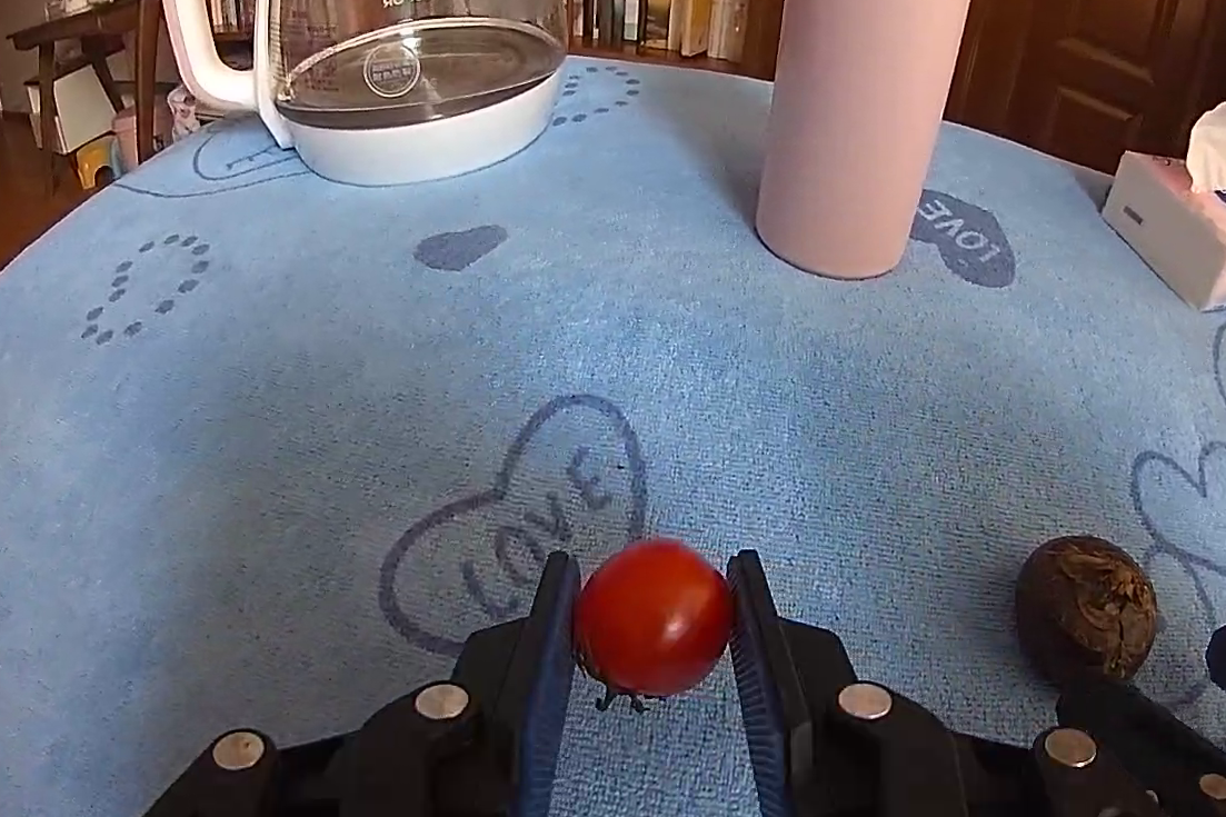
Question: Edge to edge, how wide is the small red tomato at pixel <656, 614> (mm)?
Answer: 26mm.

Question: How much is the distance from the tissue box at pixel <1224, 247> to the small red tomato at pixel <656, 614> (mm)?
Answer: 327mm.

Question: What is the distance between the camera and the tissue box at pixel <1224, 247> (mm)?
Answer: 239mm.

